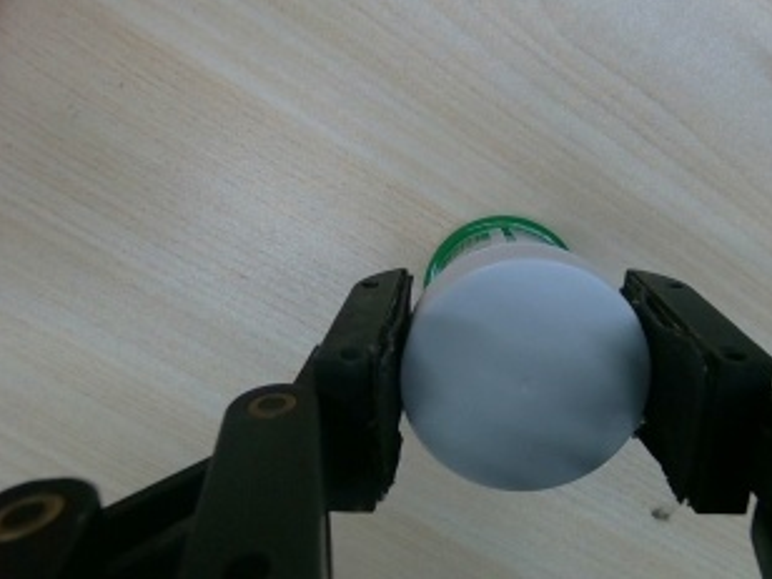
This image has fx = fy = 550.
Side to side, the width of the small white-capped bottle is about 3.7 centimetres.
